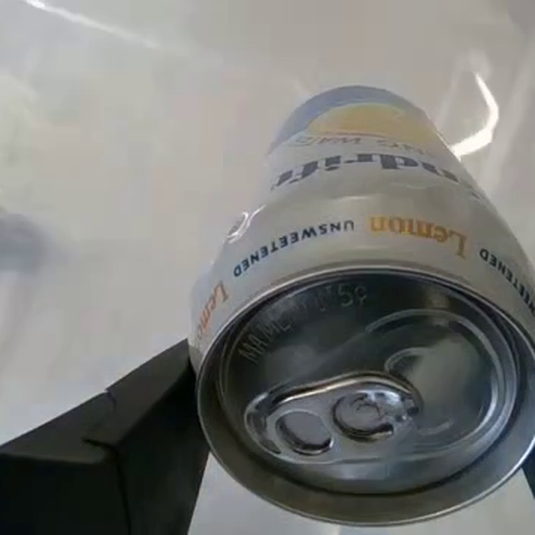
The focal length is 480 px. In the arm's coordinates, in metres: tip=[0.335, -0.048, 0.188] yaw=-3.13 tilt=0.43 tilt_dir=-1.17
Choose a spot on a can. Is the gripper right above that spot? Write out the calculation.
Can: pixel (369, 341)
Where the gripper would land: (366, 356)
Gap right in the picture ≈ 0.003 m
Gap up in the picture ≈ 0.007 m
Picture right, in the arm's axes = (cos(yaw), sin(yaw)) = (cos(-3.13), sin(-3.13)) = (-1.000, -0.012)
Picture up, in the arm's axes = (-sin(yaw), cos(yaw)) = (0.012, -1.000)
Move = gap right × picture right + gap up × picture up = 0.003 × (-1.000, -0.012) + 0.007 × (0.012, -1.000) = (-0.003, -0.007) m
New position = tip + move = (0.335, -0.048) + (-0.003, -0.007) = (0.332, -0.055) m
Distance to move = √((-0.003)² + (-0.007)²) = 0.008 m
Lined up (within 0.02 m)? 0.008 < 0.02, so yes
